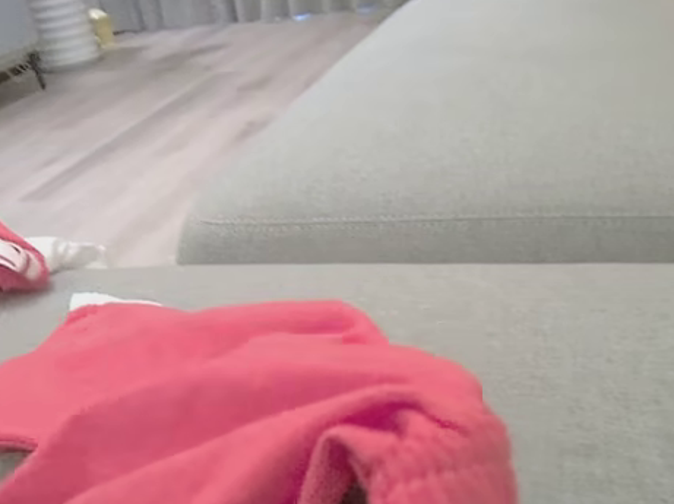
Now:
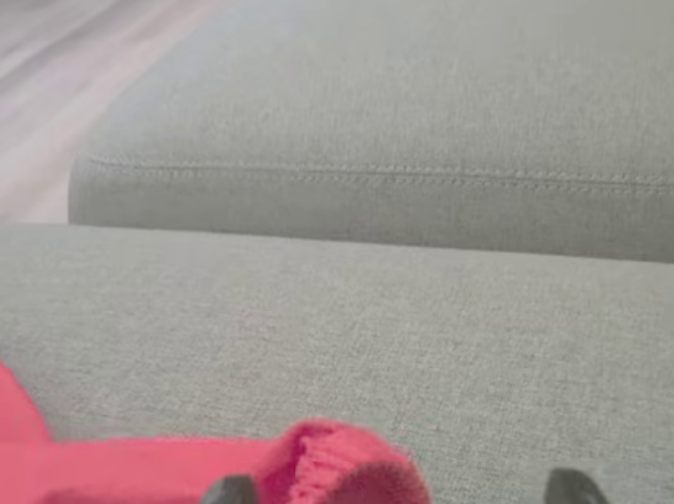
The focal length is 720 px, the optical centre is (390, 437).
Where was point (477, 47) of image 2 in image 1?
[535, 121]
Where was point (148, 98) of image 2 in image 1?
[251, 171]
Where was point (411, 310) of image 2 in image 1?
[551, 293]
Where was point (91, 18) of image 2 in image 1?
[120, 134]
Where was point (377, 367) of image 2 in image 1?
[540, 327]
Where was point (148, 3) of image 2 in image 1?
[172, 121]
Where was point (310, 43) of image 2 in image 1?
[387, 124]
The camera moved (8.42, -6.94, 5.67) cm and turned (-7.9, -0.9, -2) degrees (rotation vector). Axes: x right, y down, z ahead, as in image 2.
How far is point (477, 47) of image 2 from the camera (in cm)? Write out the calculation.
Same point in image 1: (535, 121)
Lens distortion: small
With the camera's turn undone = (535, 121) rotated by (7.9, 0.9, 2) degrees = (572, -1)
Disparity in x = 572 - 477 = 95 px
Pixels from centre = 572 - 390 = 182 px
Depth = (focal length * move right - pixels from centre * move ahead) / disparity = (720 * 8.42 - 182 * 5.67) / 95 = (6062.4 - 1031.94) / 95 = 5030.46 / 95 = 53.0 cm
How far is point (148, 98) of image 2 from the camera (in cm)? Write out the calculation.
Same point in image 1: (251, 171)
Lens distortion: small
With the camera's turn undone = (251, 171) rotated by (7.9, 0.9, 2) degrees = (266, 47)
Disparity in x = 266 - 148 = 118 px
Pixels from centre = 266 - 390 = -124 px
Depth = (focal length * move right - pixels from centre * move ahead) / disparity = (720 * 8.42 - (-124) * 5.67) / 118 = (6062.4 - (-703.08)) / 118 = 6765.48 / 118 = 57.3 cm
